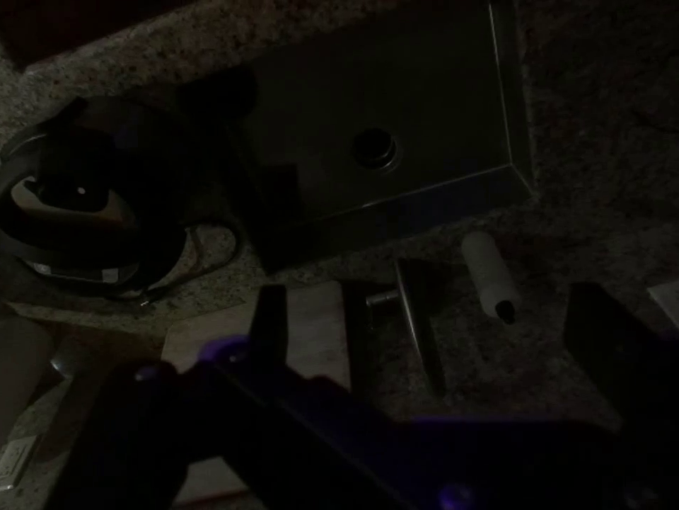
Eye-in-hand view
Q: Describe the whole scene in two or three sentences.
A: A speckled stone counter with a rectangular sink is seen in very dim light. A dark, rounded appliance sits on the left, and a pale board, a metal fixture and a pale tube with a dark tip are near the sink. Dark gripper parts with faint purple highlights cover much of the bottom of the view.
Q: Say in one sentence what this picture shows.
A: It shows a dimly lit speckled countertop with a sink and several objects around it, seen from above with dark gripper parts in front.
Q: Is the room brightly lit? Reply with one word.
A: No
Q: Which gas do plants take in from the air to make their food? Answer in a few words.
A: Carbon dioxide
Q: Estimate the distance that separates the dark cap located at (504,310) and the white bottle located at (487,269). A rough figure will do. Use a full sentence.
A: The real-world distance between the dark cap located at (504,310) and the white bottle located at (487,269) is approximately 9 cm.
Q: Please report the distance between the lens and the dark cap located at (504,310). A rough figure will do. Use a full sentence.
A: From the lens, the dark cap located at (504,310) is about 85 cm away.
